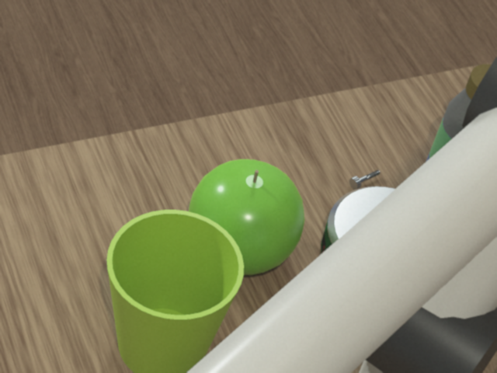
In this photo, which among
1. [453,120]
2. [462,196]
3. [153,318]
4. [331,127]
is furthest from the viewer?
[331,127]

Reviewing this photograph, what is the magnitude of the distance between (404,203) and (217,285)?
261 mm

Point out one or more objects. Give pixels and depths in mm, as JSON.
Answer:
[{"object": "cup", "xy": [171, 282], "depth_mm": 764}]

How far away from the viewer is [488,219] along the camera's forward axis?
504 mm

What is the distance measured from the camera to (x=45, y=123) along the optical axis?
2.072 meters

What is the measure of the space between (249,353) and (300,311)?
0.027 metres

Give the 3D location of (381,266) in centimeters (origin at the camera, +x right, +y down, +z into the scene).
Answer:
(5.5, 3.3, 48.5)

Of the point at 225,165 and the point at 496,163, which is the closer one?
the point at 496,163

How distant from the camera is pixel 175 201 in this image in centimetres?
84.8

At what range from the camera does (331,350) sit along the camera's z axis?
473 millimetres

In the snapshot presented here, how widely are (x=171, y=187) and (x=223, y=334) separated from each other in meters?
0.131

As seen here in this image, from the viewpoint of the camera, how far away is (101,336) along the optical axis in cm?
76.4

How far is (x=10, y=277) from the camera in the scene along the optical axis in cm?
78.3

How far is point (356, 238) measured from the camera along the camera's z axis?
496 mm

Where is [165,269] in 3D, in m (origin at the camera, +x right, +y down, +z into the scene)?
(-0.053, 0.053, 0.757)

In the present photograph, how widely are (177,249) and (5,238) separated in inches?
5.29

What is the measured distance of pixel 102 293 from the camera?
78.6cm

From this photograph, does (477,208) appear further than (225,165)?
No
